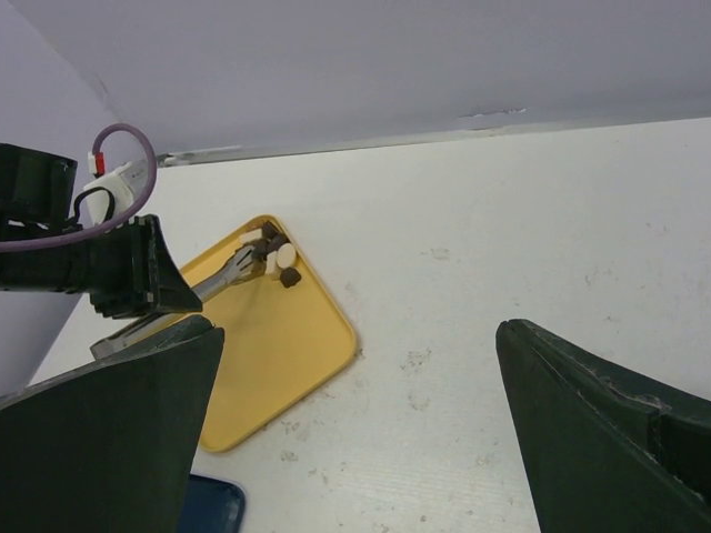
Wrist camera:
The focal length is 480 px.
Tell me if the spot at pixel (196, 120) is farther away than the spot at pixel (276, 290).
yes
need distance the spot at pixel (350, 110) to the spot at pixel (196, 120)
approx. 300 mm
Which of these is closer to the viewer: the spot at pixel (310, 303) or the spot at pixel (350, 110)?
the spot at pixel (310, 303)
